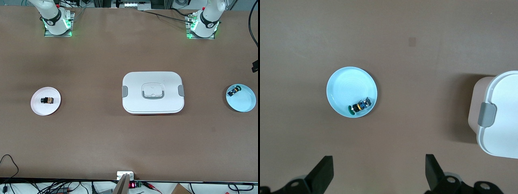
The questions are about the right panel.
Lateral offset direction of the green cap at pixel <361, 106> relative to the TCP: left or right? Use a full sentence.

In this image, the green cap at pixel <361, 106> sits on the gripper's left.

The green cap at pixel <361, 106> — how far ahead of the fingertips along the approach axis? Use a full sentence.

The approach depth from the fingertips to the green cap at pixel <361, 106> is about 0.382 m.

